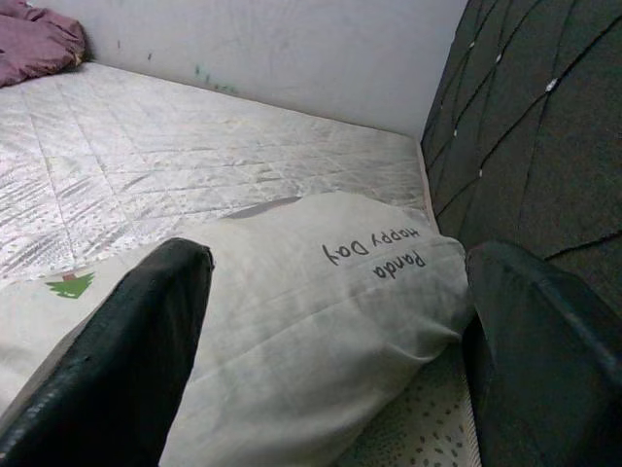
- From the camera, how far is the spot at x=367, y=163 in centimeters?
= 110.3
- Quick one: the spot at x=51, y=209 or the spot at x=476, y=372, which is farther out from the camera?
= spot at x=51, y=209
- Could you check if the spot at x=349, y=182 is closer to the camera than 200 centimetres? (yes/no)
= yes
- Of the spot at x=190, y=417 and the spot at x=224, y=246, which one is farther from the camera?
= spot at x=224, y=246
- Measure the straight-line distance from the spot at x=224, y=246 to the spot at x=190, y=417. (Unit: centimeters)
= 18.2
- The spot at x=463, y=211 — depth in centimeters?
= 71.5
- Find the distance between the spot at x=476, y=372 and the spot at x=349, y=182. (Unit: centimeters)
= 58.7
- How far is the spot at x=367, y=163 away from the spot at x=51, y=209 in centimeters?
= 75.4
